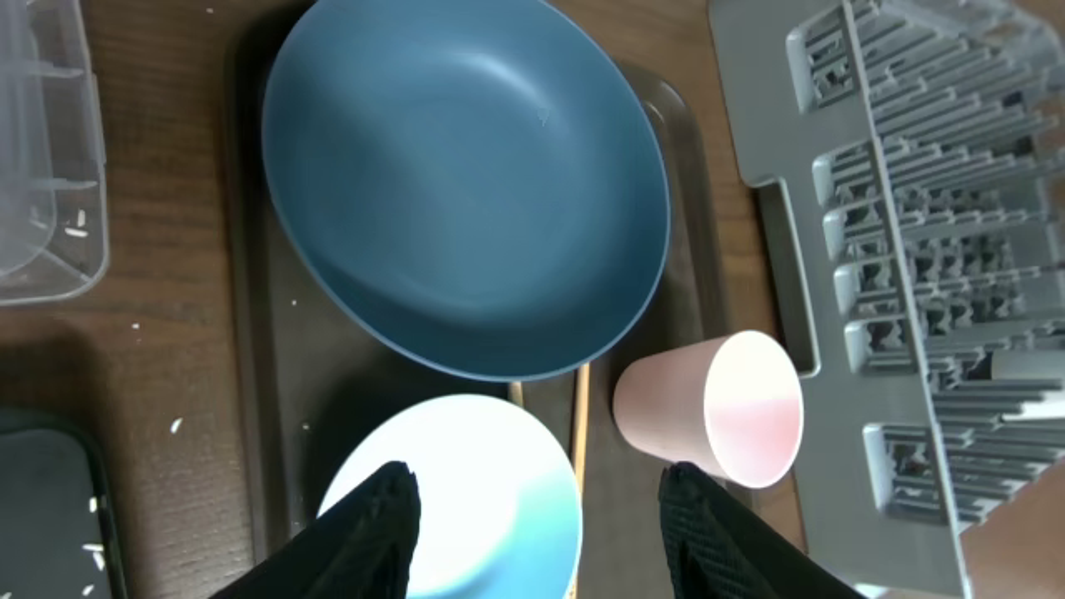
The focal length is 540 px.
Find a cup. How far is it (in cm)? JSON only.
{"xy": [701, 410], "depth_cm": 25.0}
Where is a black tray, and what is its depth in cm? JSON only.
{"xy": [326, 381], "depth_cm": 24.6}
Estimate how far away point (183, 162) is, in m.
0.229
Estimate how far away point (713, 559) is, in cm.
7.2
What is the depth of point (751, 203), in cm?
43.2
